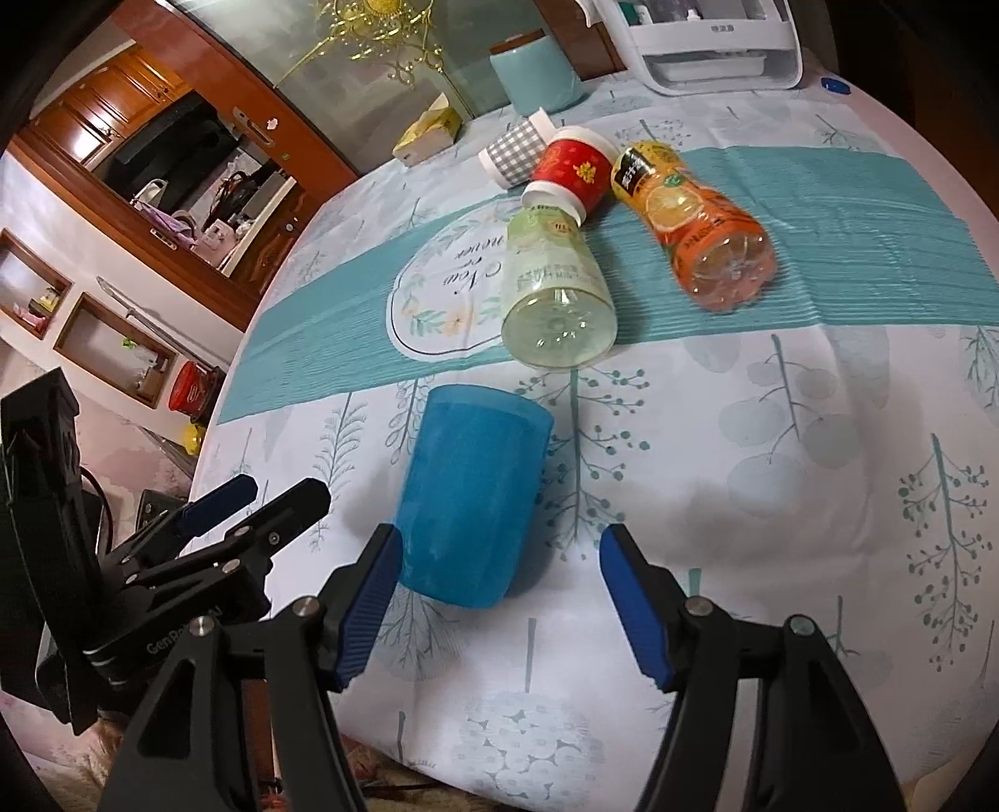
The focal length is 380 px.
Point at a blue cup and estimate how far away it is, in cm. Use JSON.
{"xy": [473, 478], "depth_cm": 16.9}
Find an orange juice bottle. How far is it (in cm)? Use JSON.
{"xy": [723, 252], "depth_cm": 15.5}
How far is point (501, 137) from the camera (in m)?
0.306
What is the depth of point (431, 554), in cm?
16.2
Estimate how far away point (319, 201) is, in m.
0.756
